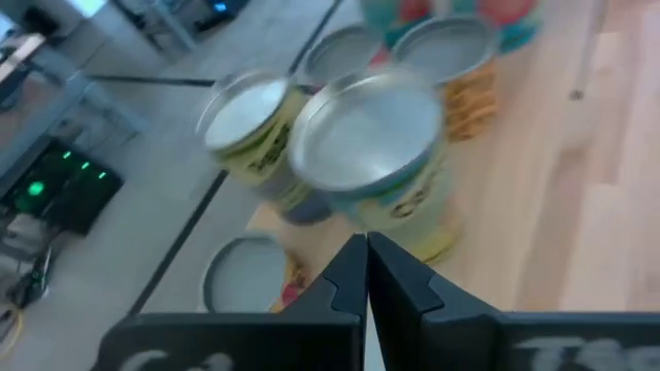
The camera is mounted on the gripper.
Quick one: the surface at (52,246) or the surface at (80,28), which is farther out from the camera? The surface at (80,28) is the farther one.
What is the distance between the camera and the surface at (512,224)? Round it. Maybe 19 cm.
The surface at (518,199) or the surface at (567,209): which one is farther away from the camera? The surface at (567,209).
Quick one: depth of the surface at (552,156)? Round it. 20 cm, roughly.
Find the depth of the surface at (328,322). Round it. Somewhere near 4 cm.
